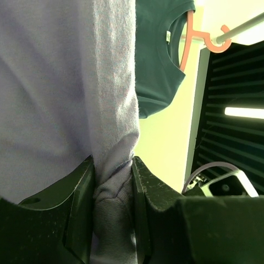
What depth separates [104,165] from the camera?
4.71 inches

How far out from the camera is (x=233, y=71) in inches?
138.20

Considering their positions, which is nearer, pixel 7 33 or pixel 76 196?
pixel 76 196

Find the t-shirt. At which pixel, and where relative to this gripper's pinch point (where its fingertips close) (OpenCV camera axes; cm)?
(27, 82), offset (-5.8, -5.2, -0.7)

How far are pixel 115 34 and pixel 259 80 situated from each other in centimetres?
334.2

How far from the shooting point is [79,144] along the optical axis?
14.2 cm

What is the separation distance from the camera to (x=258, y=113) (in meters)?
2.768

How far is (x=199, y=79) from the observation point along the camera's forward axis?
421.7 cm

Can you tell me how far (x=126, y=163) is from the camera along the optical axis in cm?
11.4

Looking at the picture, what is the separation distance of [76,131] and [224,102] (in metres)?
3.822

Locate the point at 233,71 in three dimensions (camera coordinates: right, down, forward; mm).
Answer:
(1620, -962, 3508)

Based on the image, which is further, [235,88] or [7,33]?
[235,88]

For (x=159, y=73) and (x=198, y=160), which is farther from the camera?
(x=198, y=160)

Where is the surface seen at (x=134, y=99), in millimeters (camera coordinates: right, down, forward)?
(1, -18, 119)

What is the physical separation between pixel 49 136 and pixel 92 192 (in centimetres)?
7.8

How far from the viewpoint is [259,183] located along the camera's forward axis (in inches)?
100.46

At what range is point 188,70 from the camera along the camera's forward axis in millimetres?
811

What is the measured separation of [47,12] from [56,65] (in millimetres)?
35
